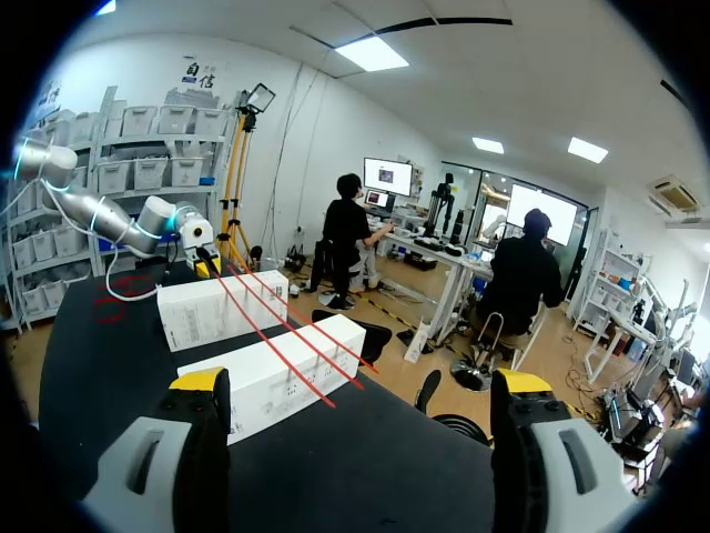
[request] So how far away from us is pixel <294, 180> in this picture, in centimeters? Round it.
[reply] 270cm.
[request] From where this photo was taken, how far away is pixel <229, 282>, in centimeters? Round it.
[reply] 41cm.
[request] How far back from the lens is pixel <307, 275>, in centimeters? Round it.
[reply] 266cm.
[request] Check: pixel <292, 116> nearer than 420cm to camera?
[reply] Yes.
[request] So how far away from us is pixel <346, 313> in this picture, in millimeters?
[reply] 2094mm.
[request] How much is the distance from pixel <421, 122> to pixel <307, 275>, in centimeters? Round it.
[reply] 349cm.
